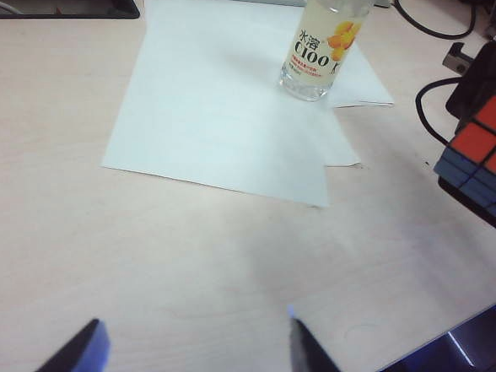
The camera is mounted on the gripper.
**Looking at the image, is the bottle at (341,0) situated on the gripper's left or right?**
Pretty sure it's right.

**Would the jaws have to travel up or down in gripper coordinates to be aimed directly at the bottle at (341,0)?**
It's up in the gripper's frame.

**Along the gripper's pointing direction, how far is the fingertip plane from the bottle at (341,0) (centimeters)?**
34.4 cm forward.

